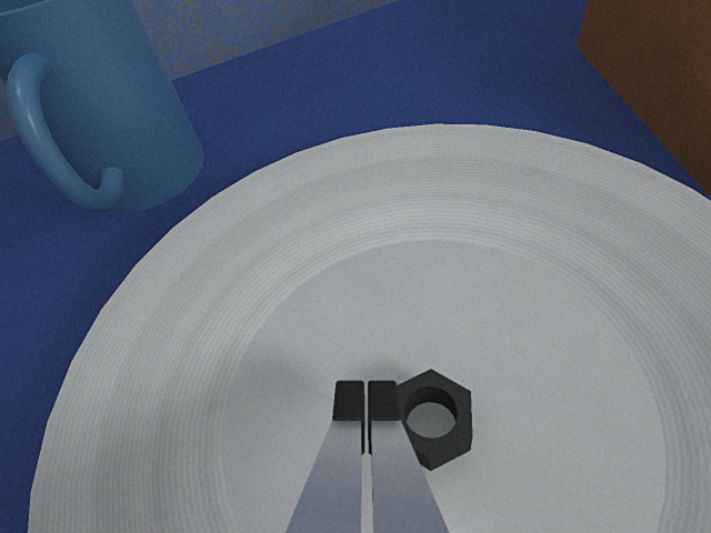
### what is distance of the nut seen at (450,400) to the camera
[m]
0.17 metres.

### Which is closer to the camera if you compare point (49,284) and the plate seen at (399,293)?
The plate seen at (399,293).

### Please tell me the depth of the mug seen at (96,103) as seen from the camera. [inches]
8 inches.

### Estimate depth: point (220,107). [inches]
12 inches.

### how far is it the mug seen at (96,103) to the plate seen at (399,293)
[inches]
6 inches.

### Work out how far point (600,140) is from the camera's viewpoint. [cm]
25 centimetres.

